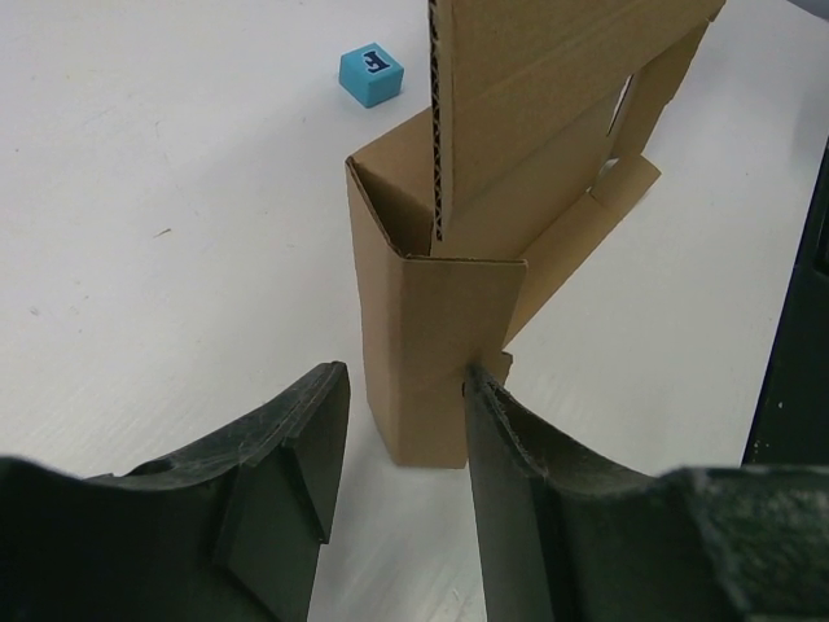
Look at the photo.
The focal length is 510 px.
estimated width of the small blue cube:
1.5 inches
the small blue cube camera depth:
12.0 inches
